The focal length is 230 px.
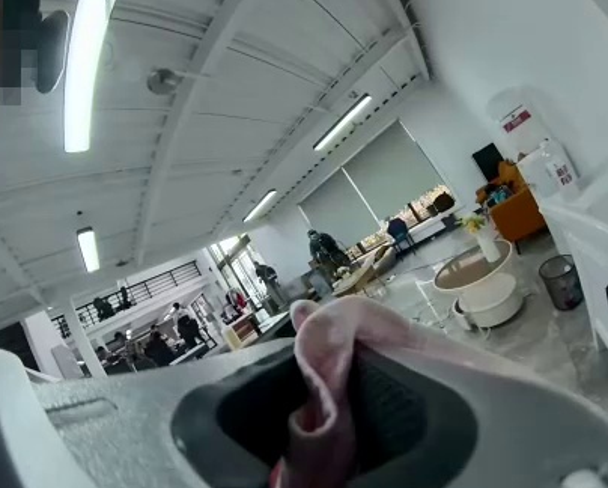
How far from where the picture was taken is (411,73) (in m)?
3.37

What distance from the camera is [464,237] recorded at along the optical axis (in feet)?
10.97

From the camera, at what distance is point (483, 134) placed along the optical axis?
2995mm

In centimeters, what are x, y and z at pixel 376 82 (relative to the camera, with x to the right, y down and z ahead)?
(120.5, -275.0, 322.1)

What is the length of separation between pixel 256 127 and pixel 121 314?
6617 millimetres

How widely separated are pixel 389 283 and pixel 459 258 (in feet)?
7.38

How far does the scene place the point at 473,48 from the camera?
119.5cm

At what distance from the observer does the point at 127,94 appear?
139.4 centimetres

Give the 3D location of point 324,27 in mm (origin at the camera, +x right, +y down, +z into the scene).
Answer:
(161, -2172, 1741)

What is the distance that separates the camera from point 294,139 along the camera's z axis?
3.42 meters

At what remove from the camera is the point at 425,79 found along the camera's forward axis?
3.44m

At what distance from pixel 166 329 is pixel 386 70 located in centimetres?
811.9

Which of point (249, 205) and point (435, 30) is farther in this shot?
point (249, 205)

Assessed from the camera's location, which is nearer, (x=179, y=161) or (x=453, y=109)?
(x=179, y=161)

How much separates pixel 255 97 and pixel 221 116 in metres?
0.44

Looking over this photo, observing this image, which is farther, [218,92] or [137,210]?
[137,210]

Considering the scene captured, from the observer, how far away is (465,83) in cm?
202.5

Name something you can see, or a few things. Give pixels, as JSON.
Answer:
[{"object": "cloth", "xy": [307, 451]}]
